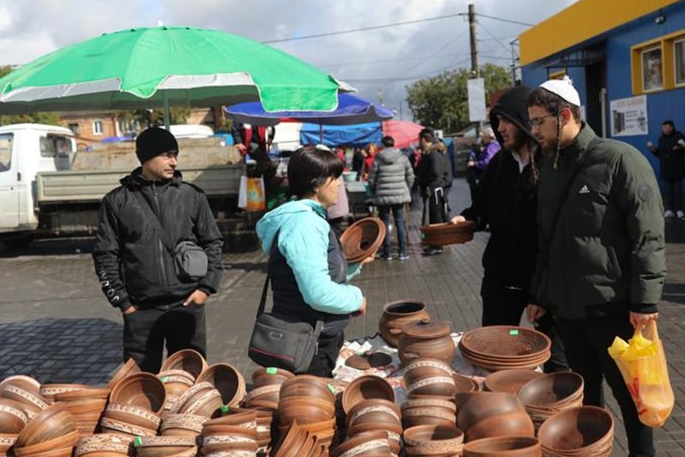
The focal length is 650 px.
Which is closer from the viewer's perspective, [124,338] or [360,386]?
[360,386]

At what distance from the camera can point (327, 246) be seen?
10.2 ft

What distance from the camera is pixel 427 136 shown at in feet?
37.6

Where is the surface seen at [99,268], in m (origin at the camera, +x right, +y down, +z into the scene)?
(-1.36, 0.22, 3.74)

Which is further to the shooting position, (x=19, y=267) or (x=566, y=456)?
(x=19, y=267)

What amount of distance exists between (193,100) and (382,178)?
4.62 meters

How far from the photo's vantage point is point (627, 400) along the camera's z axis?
2870 millimetres

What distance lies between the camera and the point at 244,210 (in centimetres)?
1167

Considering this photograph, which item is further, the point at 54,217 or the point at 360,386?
the point at 54,217

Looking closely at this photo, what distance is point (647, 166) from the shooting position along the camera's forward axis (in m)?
2.62

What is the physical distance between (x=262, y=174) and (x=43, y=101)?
7.55m

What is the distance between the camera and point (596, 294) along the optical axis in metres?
2.77

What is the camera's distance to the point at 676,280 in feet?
24.9

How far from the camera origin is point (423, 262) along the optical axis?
400 inches

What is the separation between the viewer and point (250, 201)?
11.1 meters

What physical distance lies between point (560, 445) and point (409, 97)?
62.8 m

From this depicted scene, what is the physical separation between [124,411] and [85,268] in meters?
9.45

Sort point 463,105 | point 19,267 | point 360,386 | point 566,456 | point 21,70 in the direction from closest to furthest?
point 566,456
point 360,386
point 21,70
point 19,267
point 463,105

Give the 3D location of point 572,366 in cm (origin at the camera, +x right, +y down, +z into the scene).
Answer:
(113, 67, 317)

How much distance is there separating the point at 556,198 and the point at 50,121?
164 feet

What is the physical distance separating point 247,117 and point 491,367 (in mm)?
10635

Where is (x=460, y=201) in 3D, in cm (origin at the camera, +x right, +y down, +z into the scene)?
(371, -85, 2034)

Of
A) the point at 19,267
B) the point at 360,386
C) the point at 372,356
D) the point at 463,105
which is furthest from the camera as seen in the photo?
the point at 463,105
